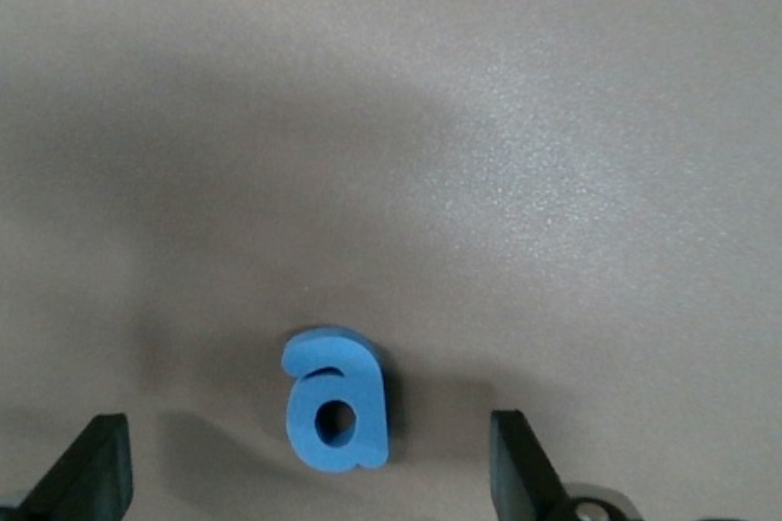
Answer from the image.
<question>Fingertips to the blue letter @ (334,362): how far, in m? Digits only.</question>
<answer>0.026</answer>
